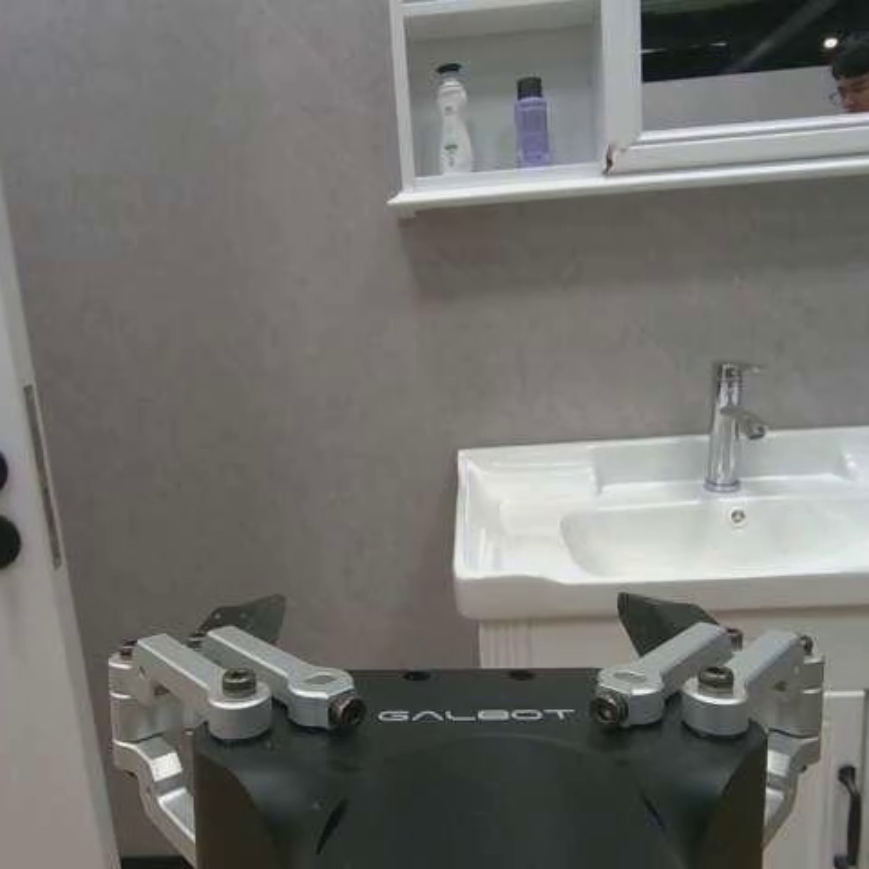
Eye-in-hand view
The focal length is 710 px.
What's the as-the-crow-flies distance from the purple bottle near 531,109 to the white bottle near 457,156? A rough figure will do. Approx. 12 cm
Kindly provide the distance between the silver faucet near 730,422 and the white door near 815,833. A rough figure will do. Approx. 53 cm
